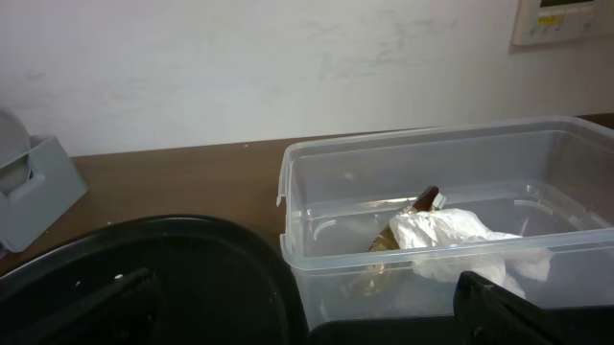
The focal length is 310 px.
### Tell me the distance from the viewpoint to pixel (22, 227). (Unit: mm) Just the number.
405

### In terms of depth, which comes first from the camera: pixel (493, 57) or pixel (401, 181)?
pixel (401, 181)

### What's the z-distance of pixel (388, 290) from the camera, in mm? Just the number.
211

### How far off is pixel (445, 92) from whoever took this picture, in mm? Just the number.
585

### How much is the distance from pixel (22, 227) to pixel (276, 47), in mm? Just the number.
460

